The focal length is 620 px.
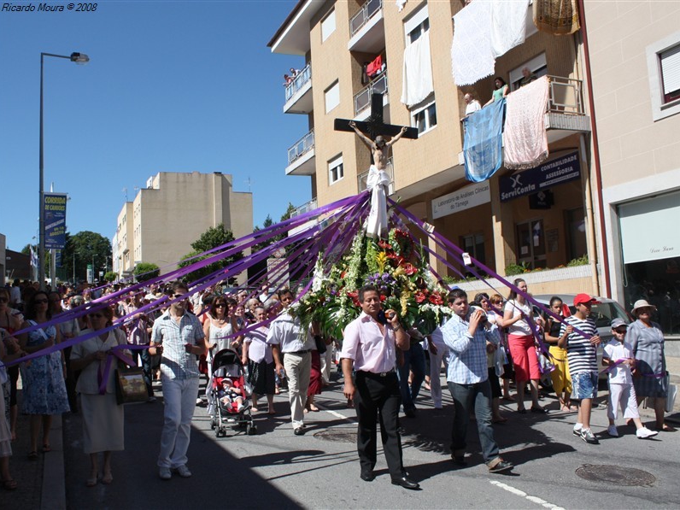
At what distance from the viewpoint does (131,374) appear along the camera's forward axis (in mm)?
6317

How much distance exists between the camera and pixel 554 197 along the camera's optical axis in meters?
19.2

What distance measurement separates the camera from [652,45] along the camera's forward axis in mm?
14291

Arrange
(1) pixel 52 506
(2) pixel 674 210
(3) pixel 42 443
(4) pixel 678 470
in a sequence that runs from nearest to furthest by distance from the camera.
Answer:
1. (1) pixel 52 506
2. (4) pixel 678 470
3. (3) pixel 42 443
4. (2) pixel 674 210

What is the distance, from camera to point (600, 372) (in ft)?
36.4

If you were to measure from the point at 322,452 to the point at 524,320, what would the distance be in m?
4.25

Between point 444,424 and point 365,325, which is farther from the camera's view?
point 444,424

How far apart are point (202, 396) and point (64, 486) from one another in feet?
18.3

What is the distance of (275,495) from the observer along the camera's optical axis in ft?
19.1

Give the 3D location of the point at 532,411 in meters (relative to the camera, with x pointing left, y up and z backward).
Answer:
(-3.03, -2.46, -9.75)

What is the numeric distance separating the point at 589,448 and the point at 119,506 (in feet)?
17.4

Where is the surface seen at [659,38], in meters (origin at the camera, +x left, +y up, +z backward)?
(-7.29, 4.93, -14.12)

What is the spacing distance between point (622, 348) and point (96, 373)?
255 inches

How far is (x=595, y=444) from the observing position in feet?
24.7

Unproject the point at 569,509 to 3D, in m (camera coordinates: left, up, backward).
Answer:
(-1.96, -2.17, -5.28)

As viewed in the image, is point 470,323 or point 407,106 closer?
point 470,323

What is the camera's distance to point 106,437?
20.4 feet

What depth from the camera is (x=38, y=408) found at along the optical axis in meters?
6.98

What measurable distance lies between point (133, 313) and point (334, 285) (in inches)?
100.0

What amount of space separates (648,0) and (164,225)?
5759 cm

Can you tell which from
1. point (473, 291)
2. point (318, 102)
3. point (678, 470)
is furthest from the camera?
point (318, 102)

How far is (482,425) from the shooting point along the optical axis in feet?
21.3

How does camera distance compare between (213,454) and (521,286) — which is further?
(521,286)
